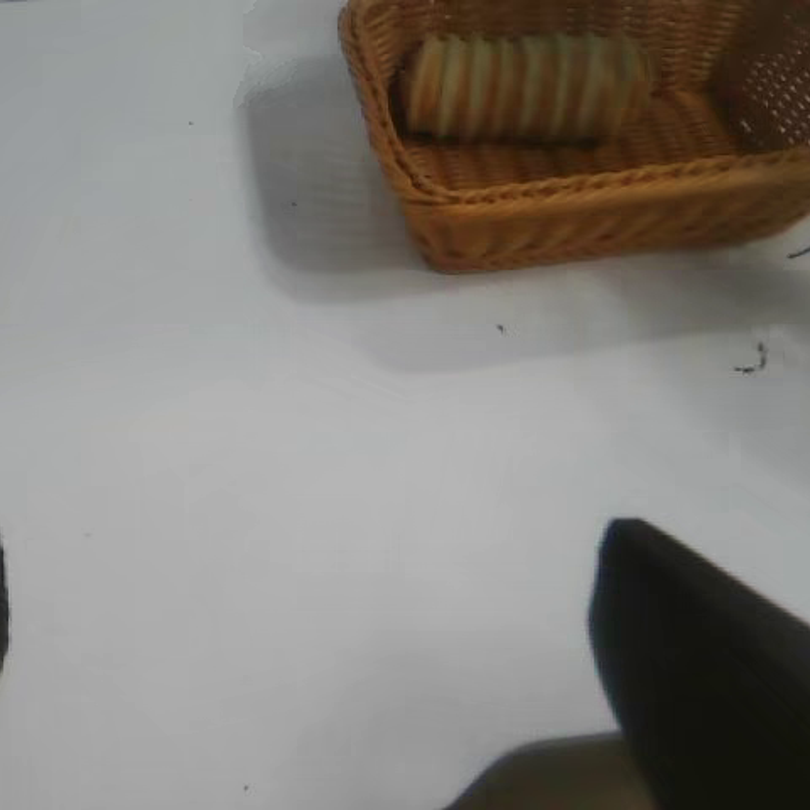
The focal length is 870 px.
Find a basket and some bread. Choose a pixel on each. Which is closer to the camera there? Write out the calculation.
Basket: pixel (569, 186), depth ≈ 37.8 cm
Bread: pixel (523, 83), depth ≈ 46.5 cm
Compare the depths: 37.8 < 46.5
Closer: basket
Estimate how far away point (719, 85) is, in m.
0.523
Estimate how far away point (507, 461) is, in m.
0.381
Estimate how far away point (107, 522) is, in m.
0.366
